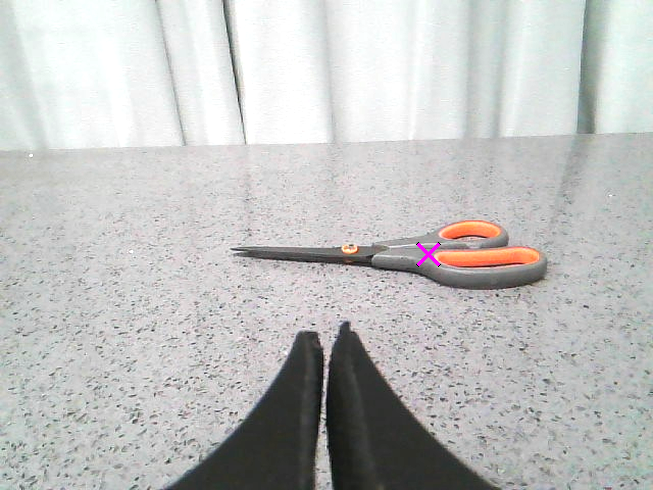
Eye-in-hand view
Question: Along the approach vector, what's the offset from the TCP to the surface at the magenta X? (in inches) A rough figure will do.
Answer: 8

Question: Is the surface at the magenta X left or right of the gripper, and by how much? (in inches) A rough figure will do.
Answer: 3 right

